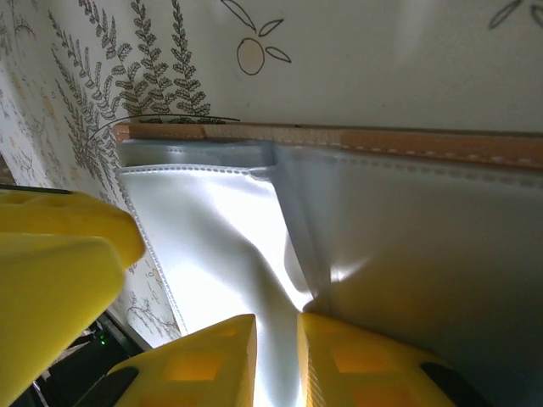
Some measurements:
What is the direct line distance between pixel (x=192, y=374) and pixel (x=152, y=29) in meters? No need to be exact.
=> They're about 0.09 metres apart.
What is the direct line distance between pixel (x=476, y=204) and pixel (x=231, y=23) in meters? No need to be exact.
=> They're about 0.06 metres apart.
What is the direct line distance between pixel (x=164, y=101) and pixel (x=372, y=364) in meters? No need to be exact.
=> They're about 0.09 metres apart.
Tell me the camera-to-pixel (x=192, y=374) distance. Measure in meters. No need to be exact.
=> About 0.07 metres from the camera.
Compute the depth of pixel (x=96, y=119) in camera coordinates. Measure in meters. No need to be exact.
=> Looks like 0.15 metres.
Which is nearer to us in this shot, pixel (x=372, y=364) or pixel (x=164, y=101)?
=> Pixel (x=372, y=364) is nearer the lens.
